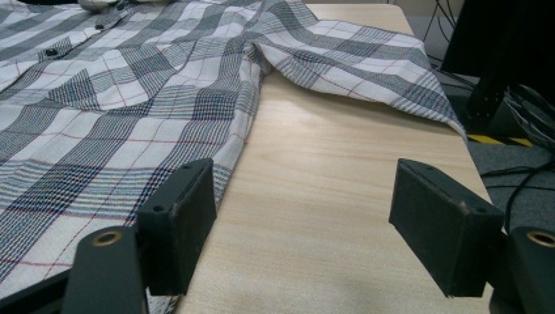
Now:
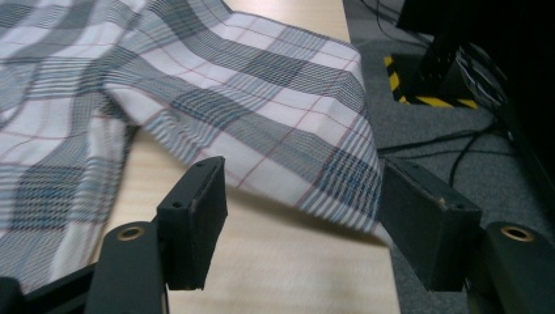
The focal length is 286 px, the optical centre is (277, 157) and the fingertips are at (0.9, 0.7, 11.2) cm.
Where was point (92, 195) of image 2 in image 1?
[247, 99]
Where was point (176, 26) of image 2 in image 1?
[284, 22]
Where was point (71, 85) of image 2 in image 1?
[219, 50]
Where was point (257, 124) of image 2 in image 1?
[355, 68]
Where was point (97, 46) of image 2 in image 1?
[229, 34]
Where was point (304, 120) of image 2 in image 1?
[387, 70]
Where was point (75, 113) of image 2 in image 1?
[222, 65]
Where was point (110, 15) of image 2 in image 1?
[233, 19]
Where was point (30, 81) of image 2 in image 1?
[191, 50]
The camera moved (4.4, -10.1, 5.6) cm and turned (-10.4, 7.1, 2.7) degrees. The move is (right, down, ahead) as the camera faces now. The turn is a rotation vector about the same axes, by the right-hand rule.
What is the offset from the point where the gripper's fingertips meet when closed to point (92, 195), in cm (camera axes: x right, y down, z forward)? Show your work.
In image 1: (247, 99)
Lens distortion: small
Without the rotation = (247, 99) rotated by (10.4, -7.1, -2.7) degrees = (203, 43)
Parallax in y = 43 - 195 = -152 px
Pixels from centre = 43 - 157 = -114 px
Depth = (focal length · move down - pixels from centre · move ahead) / parallax = (286 · (-10.1) - (-114) · 5.6) / (-152) = (-2888.6 - (-638.4)) / (-152) = -2250.2 / (-152) = 14.8 cm
Right of the camera = (x - centre x) · depth / focal length = (92 - 277) · 14.8 / 286 = -9.6 cm
Down from the camera = (y - centre y) · depth / focal length = (195 - 157) · 14.8 / 286 = 2.0 cm
From the fingertips = (right, down, depth) - fingertips = (-9.6, 2.0, 14.8) - (0.9, 0.7, 11.2) = (-10.5, 1.3, 3.6) cm
Between the fingers? no
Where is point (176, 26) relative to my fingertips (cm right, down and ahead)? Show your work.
In image 1: (284, 22)
Lens distortion: small
Without the rotation = (284, 22) rotated by (10.4, -7.1, -2.7) degrees = (239, -49)
Parallax in y = -49 - 26 = -75 px
Pixels from centre = -49 - 157 = -206 px
Depth = (focal length · move down - pixels from centre · move ahead) / parallax = (286 · (-10.1) - (-206) · 5.6) / (-75) = (-2888.6 - (-1153.6)) / (-75) = -1735 / (-75) = 23.1 cm
Right of the camera = (x - centre x) · depth / focal length = (176 - 277) · 23.1 / 286 = -8.2 cm
Down from the camera = (y - centre y) · depth / focal length = (26 - 157) · 23.1 / 286 = -10.6 cm
From the fingertips = (right, down, depth) - fingertips = (-8.2, -10.6, 23.1) - (0.9, 0.7, 11.2) = (-9.1, -11.3, 11.9) cm
Between the fingers? no
